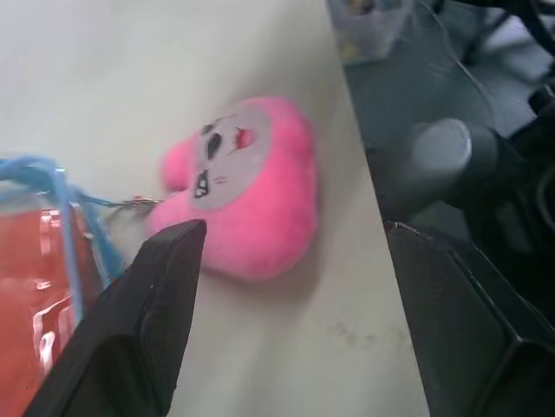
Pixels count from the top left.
Judging by eye, point <333, 321> is 16.8 centimetres from the camera.
Looking at point <141, 191> and point <268, 212>, what sits nearer the lens is point <268, 212>.
Looking at point <167, 294> and point <330, 110>, the one further back is point <330, 110>.
The camera sees point <401, 283> at a depth of 9.1 centimetres.
Measured from the camera, point <217, 173> is 16.5 centimetres away.
